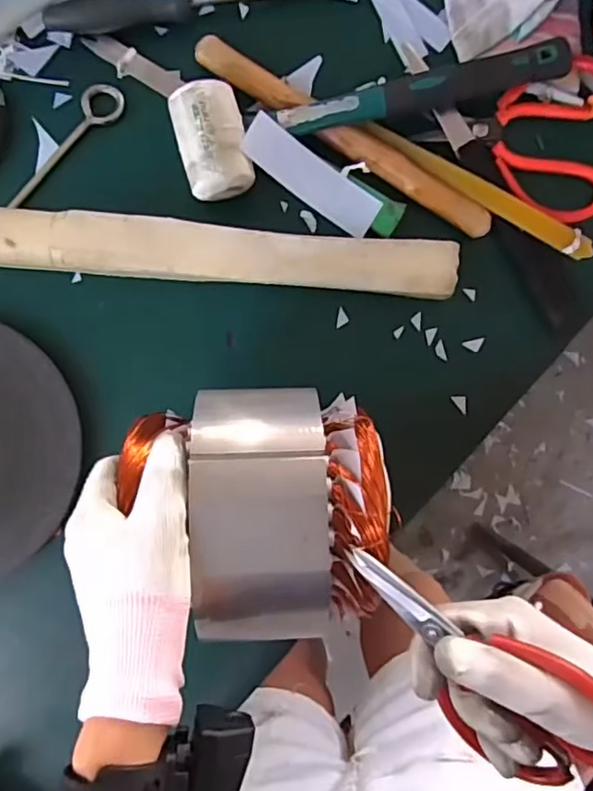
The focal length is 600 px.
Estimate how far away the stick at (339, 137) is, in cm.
44.1
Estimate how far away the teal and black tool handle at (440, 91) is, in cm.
43.4
